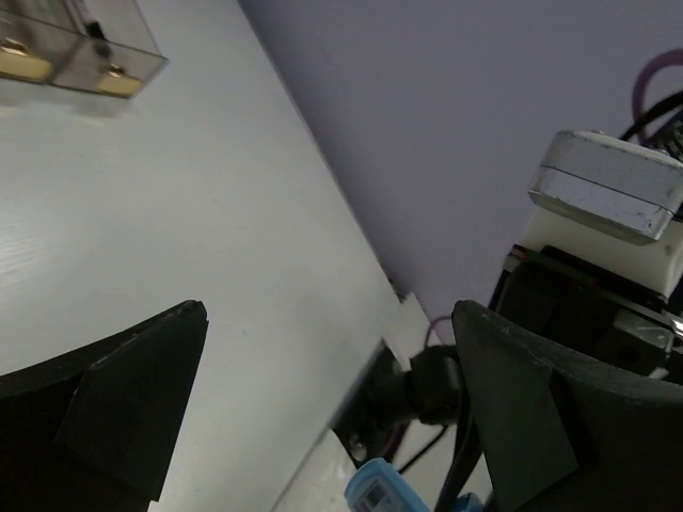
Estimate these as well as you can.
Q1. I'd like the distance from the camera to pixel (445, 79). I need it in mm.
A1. 670 millimeters.

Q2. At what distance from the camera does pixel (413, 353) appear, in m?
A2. 0.710 meters.

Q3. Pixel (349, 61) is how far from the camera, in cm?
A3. 71.8 centimeters.

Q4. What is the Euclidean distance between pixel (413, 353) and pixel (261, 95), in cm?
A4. 48.4 centimeters.

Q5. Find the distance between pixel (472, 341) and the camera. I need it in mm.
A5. 130 millimeters.

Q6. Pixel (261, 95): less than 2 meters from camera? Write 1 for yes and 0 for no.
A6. 1

